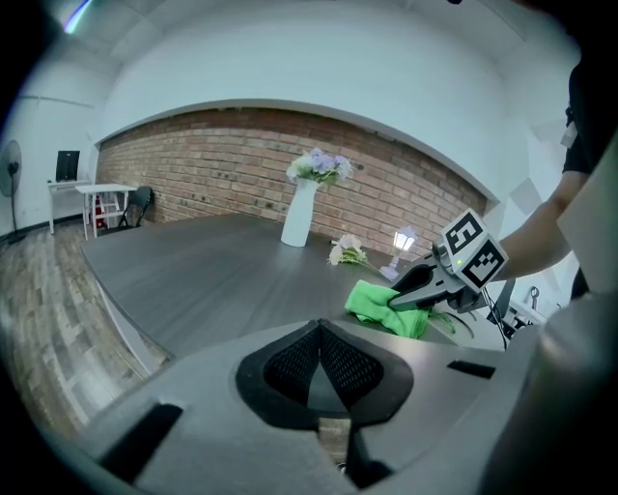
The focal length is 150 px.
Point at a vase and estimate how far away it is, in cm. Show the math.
Location: (299, 217)
Endpoints: (289, 210), (312, 216)
Apparent size = sqrt((312 - 289)^2 + (216 - 210)^2) = 24 px
True size ≈ 8.5 cm
Depth = focal length * true size / apparent size = 150 * 8.5 / 24 = 53.1 cm
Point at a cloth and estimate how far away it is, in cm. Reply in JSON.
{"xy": [368, 302], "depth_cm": 23.1}
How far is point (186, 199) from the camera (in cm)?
86.4
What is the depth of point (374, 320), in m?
0.227
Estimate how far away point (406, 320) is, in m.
0.209
